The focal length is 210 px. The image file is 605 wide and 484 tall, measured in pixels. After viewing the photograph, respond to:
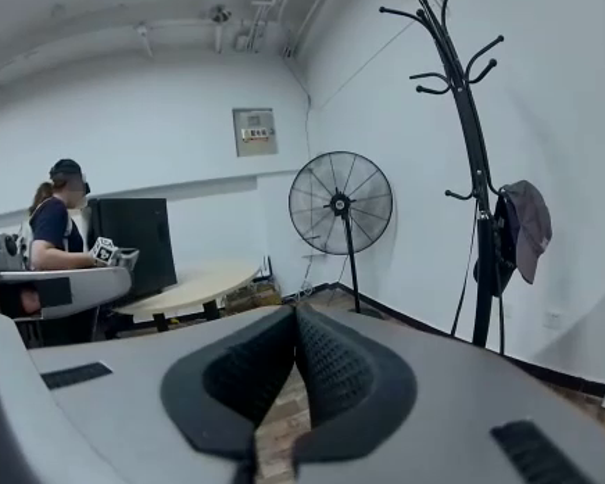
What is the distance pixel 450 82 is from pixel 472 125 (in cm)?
16.2

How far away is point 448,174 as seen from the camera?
118.7 cm

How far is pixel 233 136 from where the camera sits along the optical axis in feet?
7.523

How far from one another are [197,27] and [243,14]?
600mm

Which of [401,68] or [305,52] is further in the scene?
[305,52]

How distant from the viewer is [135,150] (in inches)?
74.33

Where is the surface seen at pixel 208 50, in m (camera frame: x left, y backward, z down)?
(1.272, -1.987, -2.555)

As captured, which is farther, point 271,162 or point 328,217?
point 271,162

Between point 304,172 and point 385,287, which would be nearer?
point 304,172

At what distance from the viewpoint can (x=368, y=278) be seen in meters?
2.250

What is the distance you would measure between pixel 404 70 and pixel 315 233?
60.14 inches

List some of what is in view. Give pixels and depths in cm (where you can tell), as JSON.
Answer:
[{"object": "round table", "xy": [192, 289], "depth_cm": 110.0}, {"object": "garment", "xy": [525, 232]}]

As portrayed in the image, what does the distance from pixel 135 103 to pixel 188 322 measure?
280.4 cm

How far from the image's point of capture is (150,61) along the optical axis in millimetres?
1728

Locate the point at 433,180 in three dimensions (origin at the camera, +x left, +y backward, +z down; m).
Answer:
(-0.922, -1.311, -0.395)

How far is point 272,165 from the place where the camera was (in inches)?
98.55

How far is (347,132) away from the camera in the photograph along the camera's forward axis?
2015 millimetres

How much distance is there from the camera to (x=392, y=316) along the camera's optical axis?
78.20 inches
